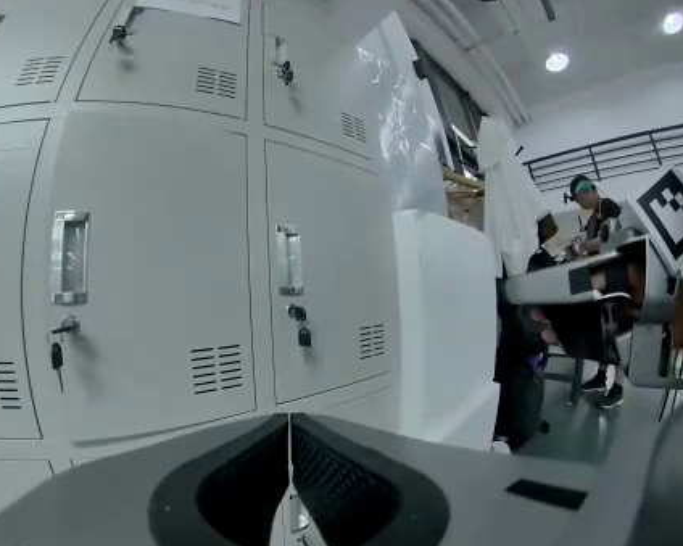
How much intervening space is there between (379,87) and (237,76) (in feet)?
1.73

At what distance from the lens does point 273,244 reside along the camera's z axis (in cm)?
34.8

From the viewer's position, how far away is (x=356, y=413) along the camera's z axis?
0.42m

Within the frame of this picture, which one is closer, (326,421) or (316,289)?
(326,421)

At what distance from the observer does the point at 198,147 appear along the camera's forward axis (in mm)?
289

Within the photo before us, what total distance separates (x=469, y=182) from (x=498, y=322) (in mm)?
731

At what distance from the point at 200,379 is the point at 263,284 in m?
0.16

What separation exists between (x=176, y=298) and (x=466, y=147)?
381.3 cm

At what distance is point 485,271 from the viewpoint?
75.0 cm

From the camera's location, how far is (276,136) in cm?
37.5

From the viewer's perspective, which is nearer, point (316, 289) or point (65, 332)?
point (65, 332)

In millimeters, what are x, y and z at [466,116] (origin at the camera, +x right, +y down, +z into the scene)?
(2324, -2790, 3971)

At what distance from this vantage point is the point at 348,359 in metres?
0.42

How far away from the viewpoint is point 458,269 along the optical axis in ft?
2.00

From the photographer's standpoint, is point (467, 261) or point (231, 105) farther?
point (467, 261)

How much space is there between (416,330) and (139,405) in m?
0.49

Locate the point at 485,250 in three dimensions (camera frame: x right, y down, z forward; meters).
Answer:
(0.466, -0.077, 0.765)

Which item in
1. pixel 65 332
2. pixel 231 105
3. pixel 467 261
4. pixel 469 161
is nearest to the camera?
pixel 65 332

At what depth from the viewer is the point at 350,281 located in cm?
43.9

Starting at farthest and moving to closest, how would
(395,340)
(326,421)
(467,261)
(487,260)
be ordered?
1. (487,260)
2. (467,261)
3. (395,340)
4. (326,421)

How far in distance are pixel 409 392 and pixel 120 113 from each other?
2.336 ft

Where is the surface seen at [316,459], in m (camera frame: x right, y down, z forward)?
(-0.007, 0.072, 0.079)

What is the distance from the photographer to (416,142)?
0.79 metres
